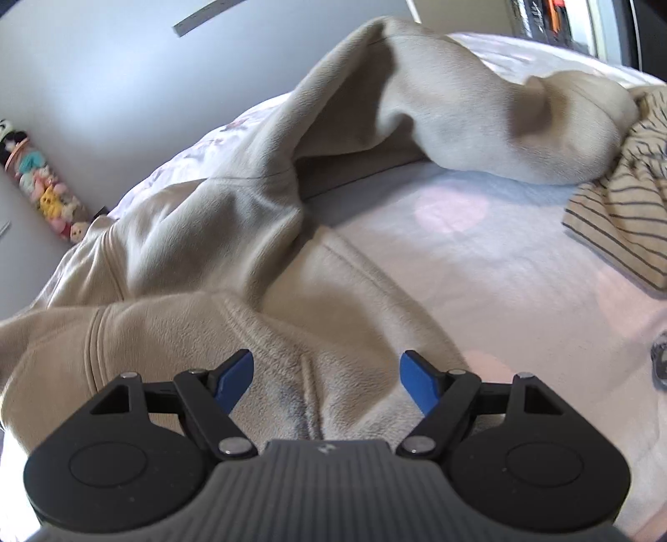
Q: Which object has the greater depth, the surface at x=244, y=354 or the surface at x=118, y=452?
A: surface at x=244, y=354
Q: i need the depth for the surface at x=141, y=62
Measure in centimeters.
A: 118.6
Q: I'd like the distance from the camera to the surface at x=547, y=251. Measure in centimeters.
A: 19.3
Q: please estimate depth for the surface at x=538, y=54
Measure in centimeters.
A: 44.7
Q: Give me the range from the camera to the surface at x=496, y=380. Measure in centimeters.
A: 15.8
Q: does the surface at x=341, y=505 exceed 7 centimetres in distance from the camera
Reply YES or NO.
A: NO
